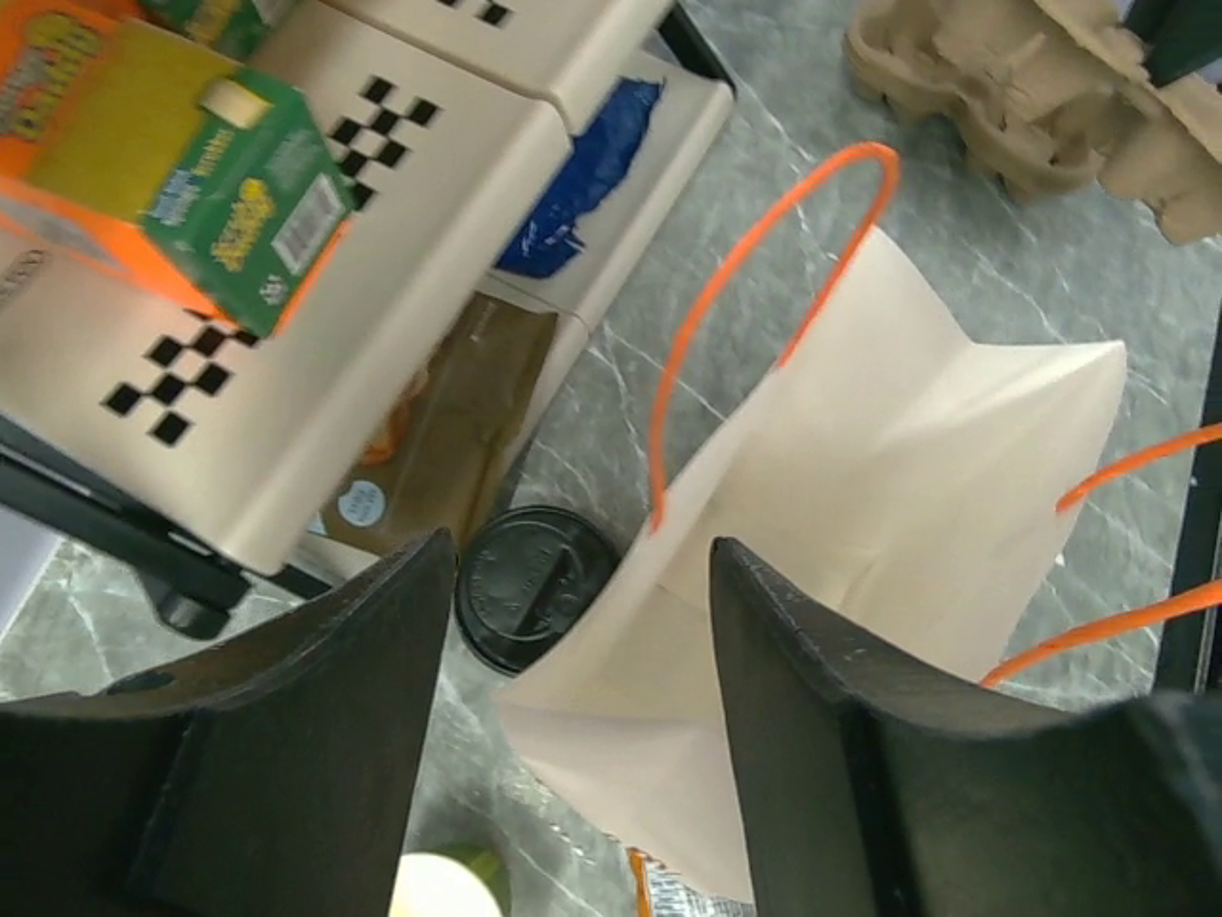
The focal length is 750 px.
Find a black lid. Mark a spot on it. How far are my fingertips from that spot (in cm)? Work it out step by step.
Where the fingertips would meet: at (578, 552), depth ≈ 14.9 cm
Black lid: at (537, 564), depth ≈ 38.2 cm
Forward = object depth - fingertip depth = 38.2 - 14.9 = 23.3 cm
Right of the fingertips ≈ -3.0 cm
Down from the fingertips ≈ 3.4 cm
Straight-line distance = √(forward² + right² + down²) = √(23.3² + (-3.0)² + 3.4²) = 23.7 cm
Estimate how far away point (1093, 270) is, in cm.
55.5
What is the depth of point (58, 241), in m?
0.287
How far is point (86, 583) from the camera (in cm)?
49.9
